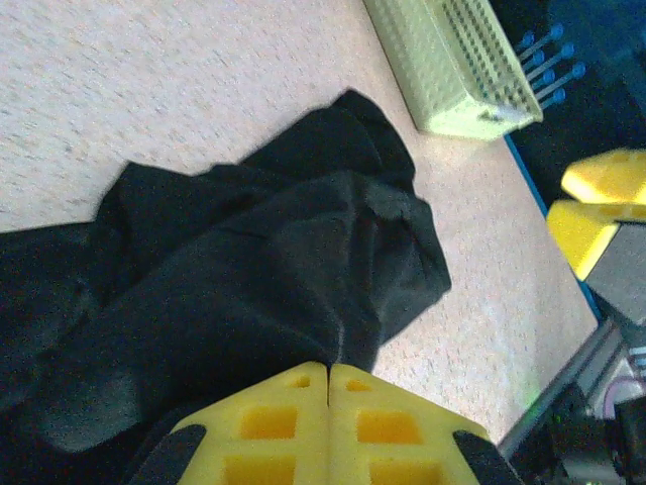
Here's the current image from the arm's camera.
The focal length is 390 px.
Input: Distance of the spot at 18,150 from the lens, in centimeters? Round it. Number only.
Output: 24
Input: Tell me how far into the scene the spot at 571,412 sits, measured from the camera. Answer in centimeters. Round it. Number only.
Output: 47
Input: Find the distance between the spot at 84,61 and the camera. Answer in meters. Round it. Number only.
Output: 0.29
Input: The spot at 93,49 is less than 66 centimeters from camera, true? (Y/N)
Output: Y
